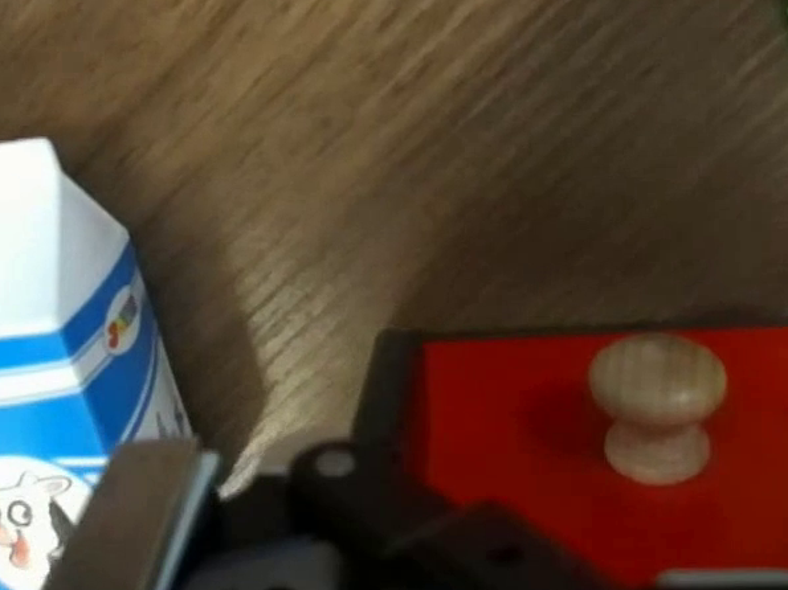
Which thirds line could the round wooden knob reach without crossing the centre of the frame: right or left?
A. right B. left
Answer: A
Swinging the camera right or left: which one points it more away from the round wooden knob?
A. right B. left
Answer: B
